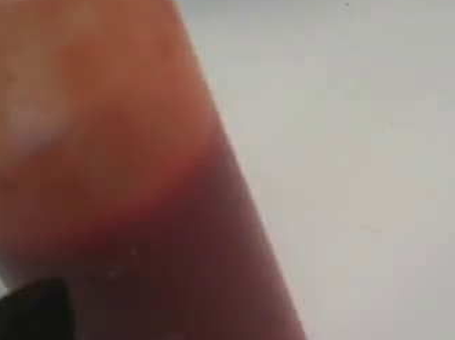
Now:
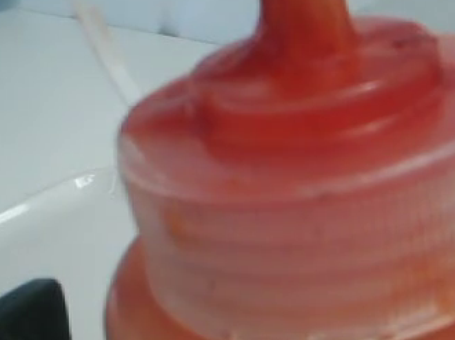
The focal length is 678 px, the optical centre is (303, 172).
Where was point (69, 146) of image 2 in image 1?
out of view
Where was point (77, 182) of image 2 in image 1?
out of view
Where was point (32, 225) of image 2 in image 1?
out of view
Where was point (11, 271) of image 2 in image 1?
out of view
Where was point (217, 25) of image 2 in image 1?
out of view
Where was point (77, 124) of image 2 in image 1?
out of view
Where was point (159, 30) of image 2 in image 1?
out of view
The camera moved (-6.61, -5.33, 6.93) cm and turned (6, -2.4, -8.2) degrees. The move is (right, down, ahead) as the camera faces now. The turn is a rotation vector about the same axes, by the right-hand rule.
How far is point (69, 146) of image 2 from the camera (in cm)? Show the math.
Match in image 1: out of view, so can't triangulate
Depth by eye ≈ 54.0 cm
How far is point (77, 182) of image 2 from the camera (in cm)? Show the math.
Match in image 1: out of view, so can't triangulate
Depth by eye ≈ 47.0 cm
